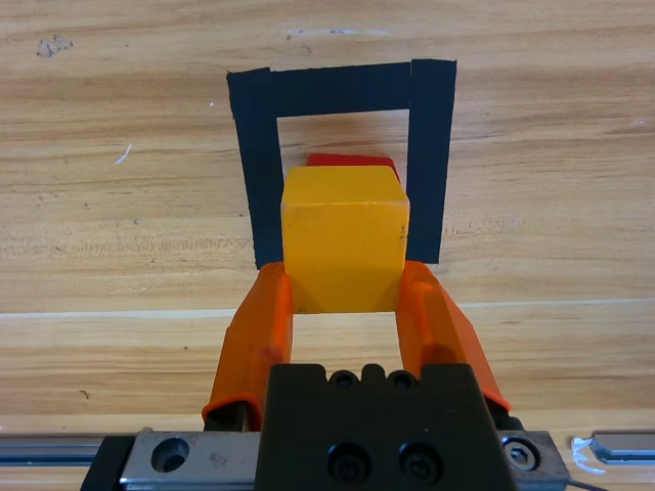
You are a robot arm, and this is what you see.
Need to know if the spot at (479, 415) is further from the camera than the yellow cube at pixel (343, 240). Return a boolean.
false
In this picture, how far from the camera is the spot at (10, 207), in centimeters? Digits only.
21.6
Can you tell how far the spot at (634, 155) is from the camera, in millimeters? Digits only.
191
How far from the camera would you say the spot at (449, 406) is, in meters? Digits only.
0.074
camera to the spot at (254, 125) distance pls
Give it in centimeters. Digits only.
19.1
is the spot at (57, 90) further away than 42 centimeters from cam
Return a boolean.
false
